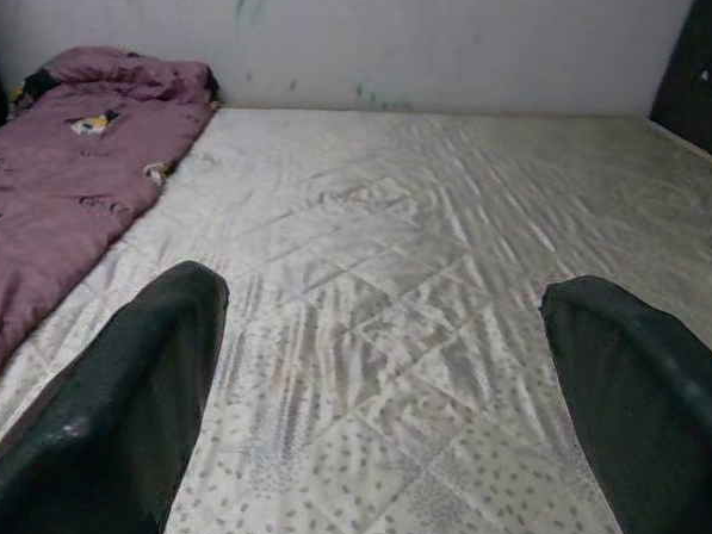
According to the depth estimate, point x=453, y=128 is 1.269 metres from the camera.
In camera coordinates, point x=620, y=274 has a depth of 0.753 metres.
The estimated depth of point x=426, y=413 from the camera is 0.515 metres.
